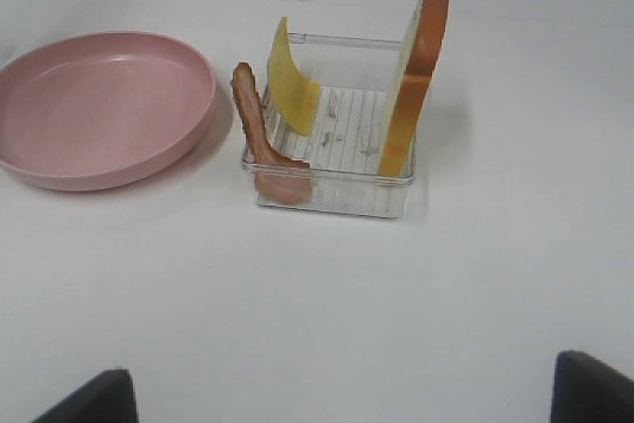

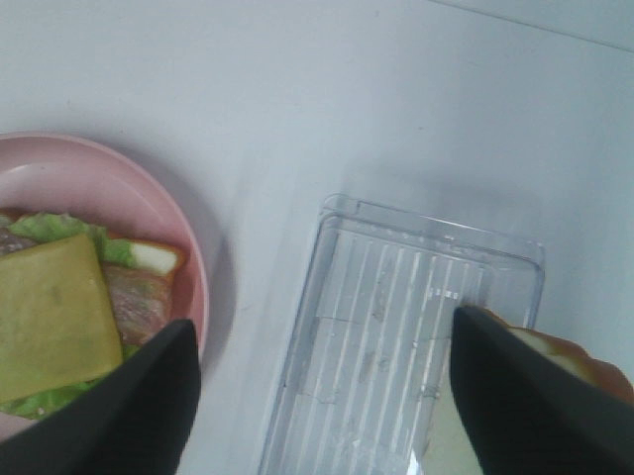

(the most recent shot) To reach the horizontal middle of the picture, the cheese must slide right.
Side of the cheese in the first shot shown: right.
